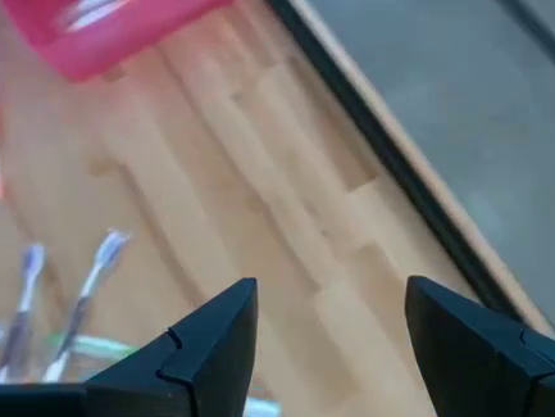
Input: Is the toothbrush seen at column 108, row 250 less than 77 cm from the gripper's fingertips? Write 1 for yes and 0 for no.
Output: 1
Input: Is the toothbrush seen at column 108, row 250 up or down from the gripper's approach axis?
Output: down
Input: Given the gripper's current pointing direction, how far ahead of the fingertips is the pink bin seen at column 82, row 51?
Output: 37.1 cm
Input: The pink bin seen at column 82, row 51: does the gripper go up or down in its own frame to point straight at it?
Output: up
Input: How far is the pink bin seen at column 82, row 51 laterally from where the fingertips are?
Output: left: 23.9 cm
